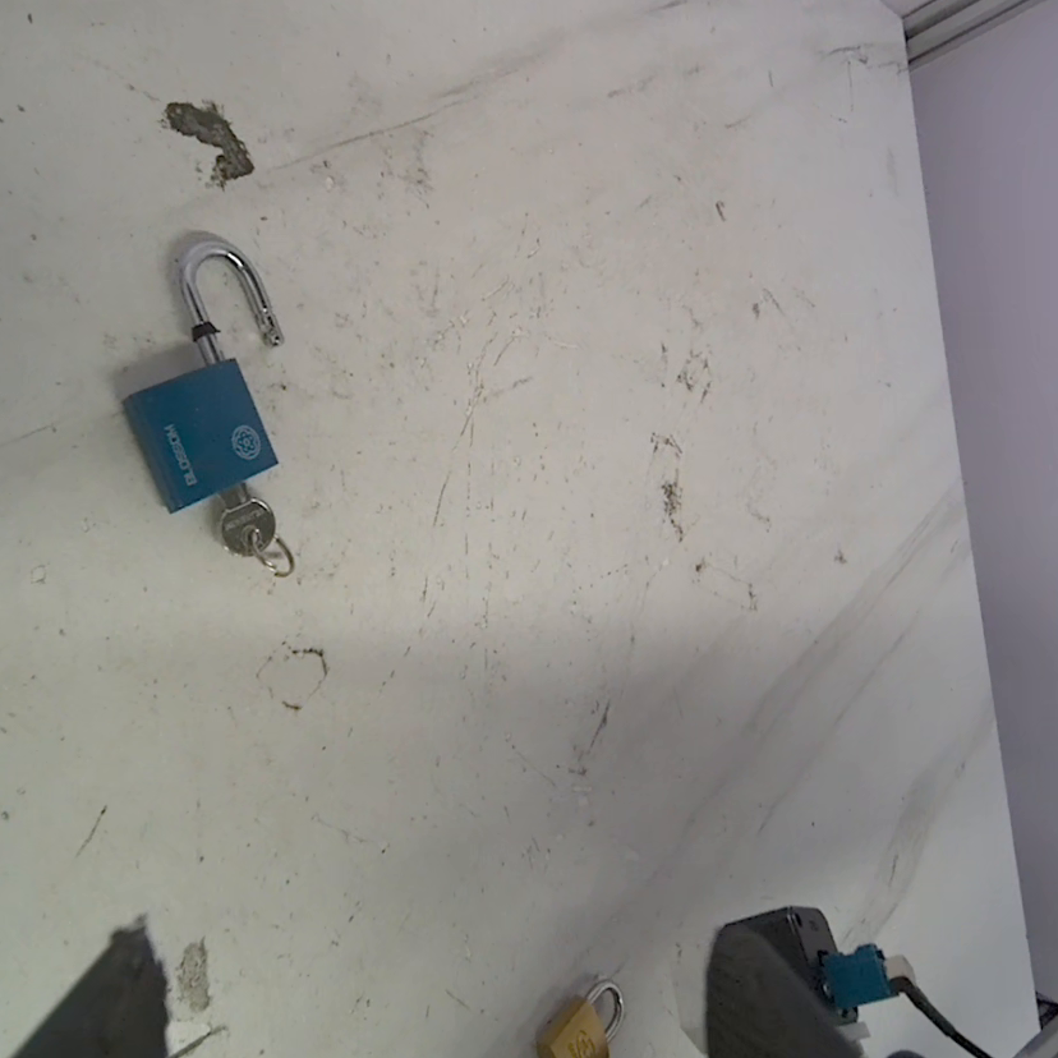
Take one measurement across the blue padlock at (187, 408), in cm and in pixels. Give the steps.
Real size ≈ 3.8 cm
Opposite edges: (127, 412), (255, 405)
Size in pixels = sqrt((255 - 127)^2 + (412 - 405)^2) = 128 px
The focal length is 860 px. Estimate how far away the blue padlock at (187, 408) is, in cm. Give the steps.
Depth = focal length * real size / size in pixels = 860 * 3.8 / 128 = 25.5 cm
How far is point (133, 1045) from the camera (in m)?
0.086
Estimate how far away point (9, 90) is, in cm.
25.2
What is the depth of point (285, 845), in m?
0.271
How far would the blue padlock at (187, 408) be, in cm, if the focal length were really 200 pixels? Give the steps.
Depth = focal length * real size / size in pixels = 200 * 3.8 / 128 = 5.9 cm
